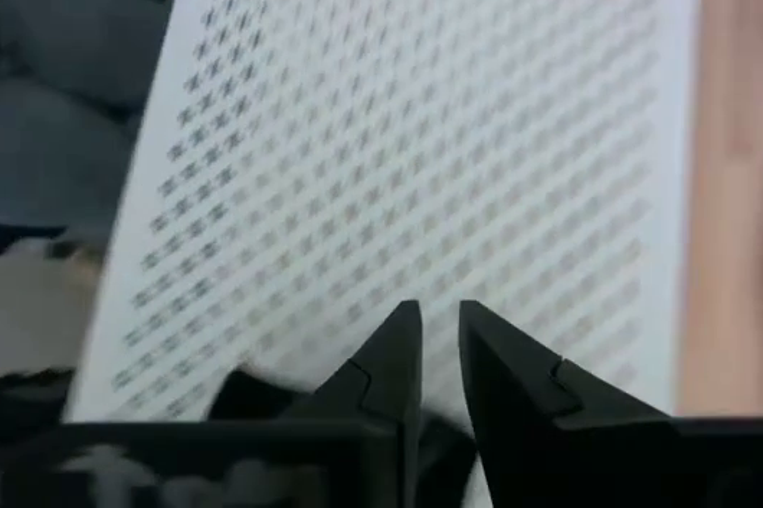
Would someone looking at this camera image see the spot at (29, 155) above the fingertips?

yes

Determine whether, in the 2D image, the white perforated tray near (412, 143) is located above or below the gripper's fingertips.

above

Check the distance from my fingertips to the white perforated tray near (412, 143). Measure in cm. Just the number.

10.6

